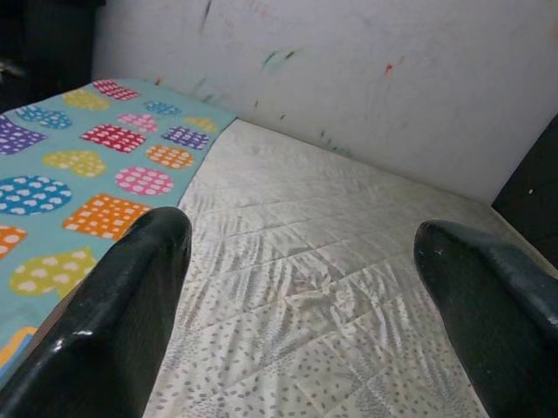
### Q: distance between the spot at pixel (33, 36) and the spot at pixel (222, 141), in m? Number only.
0.610

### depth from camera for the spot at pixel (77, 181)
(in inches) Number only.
27.9

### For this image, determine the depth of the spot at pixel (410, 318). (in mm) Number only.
698

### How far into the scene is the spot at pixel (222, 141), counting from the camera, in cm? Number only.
114.7

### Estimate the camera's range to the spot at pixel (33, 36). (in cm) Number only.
100.5

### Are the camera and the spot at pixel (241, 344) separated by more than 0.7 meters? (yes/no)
no

